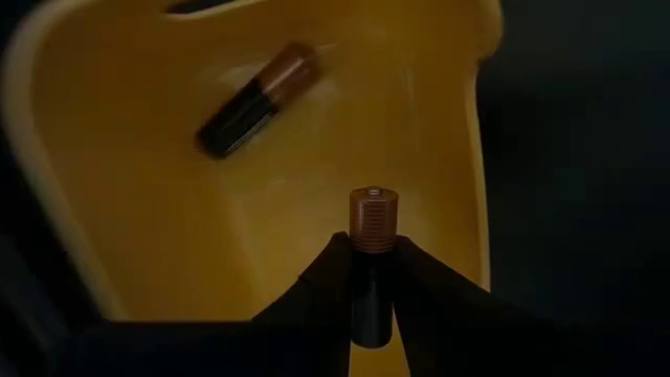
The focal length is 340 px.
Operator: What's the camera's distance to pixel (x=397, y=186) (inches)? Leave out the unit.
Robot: 5.3
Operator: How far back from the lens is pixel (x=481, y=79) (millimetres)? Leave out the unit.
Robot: 118
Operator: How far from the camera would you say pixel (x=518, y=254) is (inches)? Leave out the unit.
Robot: 5.7
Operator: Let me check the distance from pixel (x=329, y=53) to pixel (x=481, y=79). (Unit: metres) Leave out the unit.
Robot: 0.054
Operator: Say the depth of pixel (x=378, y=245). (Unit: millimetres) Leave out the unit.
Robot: 94
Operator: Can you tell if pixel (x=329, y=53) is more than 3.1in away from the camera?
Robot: yes
